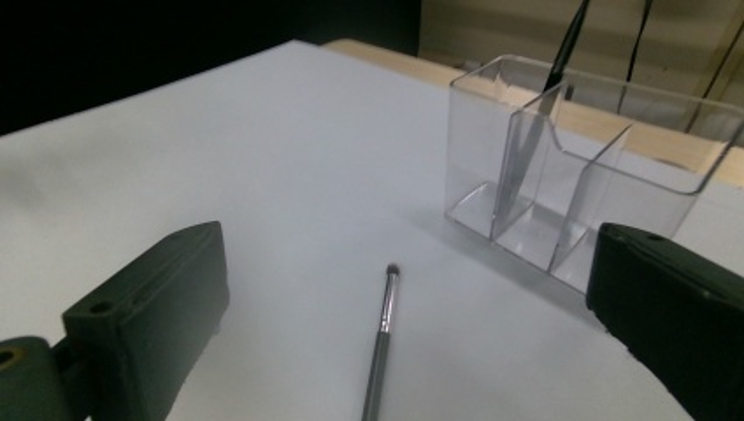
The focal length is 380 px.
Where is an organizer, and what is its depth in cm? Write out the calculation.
Position in the image: (546, 174)
Opposite edges: (448, 150), (690, 206)
Size in pixels = √((690 - 448)² + (206 - 150)²) = 248 px
Actual size ≈ 12.4 cm
Depth = focal length · actual size / size in pixels = 380 · 12.4 / 248 = 19.0 cm
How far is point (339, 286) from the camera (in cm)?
24.1
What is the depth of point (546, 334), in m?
0.206
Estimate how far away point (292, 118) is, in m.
0.419
